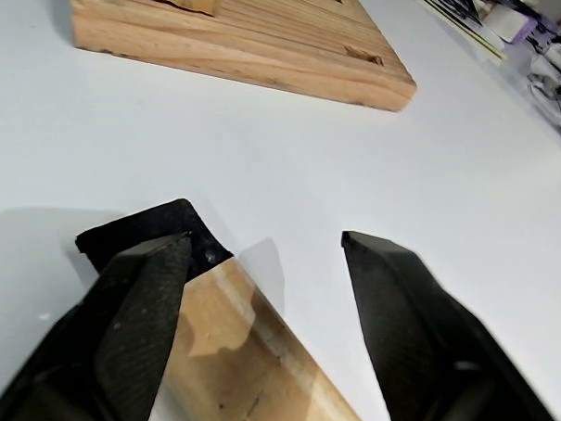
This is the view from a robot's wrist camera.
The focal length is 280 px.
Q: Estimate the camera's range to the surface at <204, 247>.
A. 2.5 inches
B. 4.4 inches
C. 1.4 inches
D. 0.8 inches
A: B.
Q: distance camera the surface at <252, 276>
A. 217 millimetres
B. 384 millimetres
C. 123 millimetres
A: C.
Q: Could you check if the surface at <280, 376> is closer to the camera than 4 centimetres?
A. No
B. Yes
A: A.
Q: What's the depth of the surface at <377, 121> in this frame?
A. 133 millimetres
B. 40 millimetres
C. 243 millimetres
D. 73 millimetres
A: C.
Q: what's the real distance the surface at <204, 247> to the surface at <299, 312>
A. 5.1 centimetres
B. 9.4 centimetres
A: A.
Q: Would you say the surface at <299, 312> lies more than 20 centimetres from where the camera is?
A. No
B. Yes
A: A.
